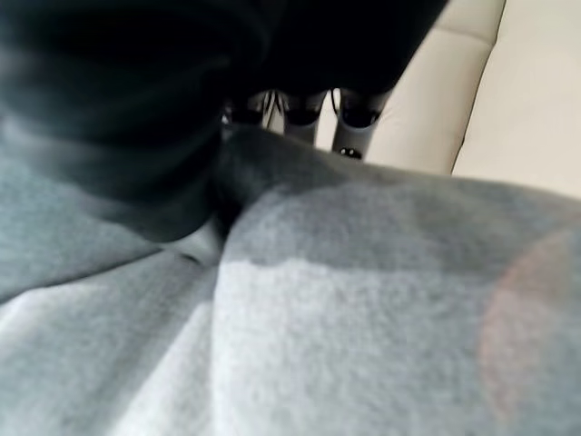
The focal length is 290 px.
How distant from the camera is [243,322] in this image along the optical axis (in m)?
0.065

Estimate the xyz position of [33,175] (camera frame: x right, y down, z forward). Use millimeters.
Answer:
(-64, -15, 75)

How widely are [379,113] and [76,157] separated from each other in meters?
0.099

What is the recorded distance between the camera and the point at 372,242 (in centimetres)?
6.6

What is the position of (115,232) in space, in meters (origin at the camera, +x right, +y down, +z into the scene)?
(-0.045, 0.000, 0.081)

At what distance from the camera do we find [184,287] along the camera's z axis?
0.276 feet

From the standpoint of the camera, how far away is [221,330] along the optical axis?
0.068 m

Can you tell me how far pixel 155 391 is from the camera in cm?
6.9

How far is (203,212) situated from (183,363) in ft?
0.123

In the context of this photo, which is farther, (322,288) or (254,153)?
(254,153)

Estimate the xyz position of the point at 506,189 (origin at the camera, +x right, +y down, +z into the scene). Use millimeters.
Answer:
(60, -11, 75)

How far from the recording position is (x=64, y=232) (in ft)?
0.261

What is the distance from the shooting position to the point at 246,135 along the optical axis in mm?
86

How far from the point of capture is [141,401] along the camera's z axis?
69 millimetres

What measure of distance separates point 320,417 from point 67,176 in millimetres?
65

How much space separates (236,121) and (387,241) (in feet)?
0.219

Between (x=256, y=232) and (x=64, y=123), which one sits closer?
(x=64, y=123)

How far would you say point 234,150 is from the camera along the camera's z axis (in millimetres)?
83

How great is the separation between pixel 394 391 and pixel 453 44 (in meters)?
0.684

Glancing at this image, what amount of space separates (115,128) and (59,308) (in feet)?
0.194

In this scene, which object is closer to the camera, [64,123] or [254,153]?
[64,123]
